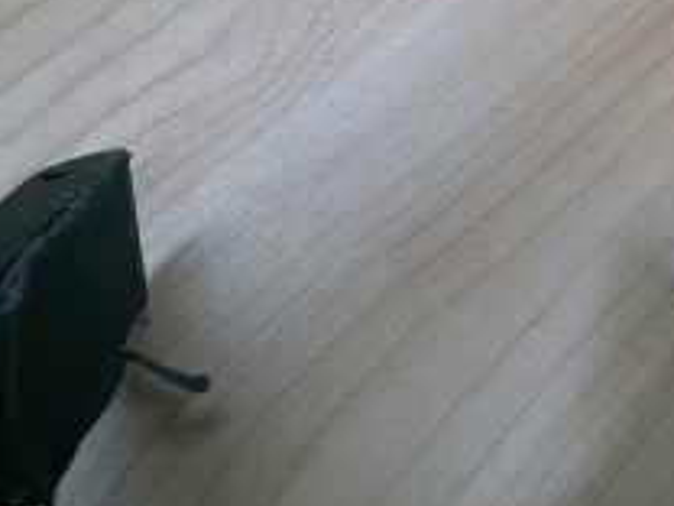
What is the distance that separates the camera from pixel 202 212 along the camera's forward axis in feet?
0.350

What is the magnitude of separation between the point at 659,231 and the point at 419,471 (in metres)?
0.050

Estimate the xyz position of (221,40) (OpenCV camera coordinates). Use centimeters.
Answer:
(-1.9, -3.6, 11.8)

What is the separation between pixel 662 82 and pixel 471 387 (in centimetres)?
6.0

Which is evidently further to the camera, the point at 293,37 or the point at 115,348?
the point at 293,37

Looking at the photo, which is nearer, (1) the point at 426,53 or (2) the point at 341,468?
(2) the point at 341,468

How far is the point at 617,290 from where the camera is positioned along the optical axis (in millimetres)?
100

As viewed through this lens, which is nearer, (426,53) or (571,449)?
(571,449)

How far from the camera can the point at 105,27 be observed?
0.120m

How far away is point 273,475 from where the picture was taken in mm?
93

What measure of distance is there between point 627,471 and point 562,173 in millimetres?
44

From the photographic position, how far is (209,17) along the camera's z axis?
120 mm

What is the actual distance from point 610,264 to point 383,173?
0.036 metres

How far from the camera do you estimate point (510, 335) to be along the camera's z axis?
98 millimetres

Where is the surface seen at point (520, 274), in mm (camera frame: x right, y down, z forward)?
(27, 3, 101)

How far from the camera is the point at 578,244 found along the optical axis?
0.102m

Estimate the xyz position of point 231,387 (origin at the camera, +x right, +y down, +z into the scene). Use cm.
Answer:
(-1.4, 1.8, 9.7)

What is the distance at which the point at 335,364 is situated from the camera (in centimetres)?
9.8

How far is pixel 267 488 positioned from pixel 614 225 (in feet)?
0.203

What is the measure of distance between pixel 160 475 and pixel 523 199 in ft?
0.210

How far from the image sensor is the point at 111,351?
0.280 feet
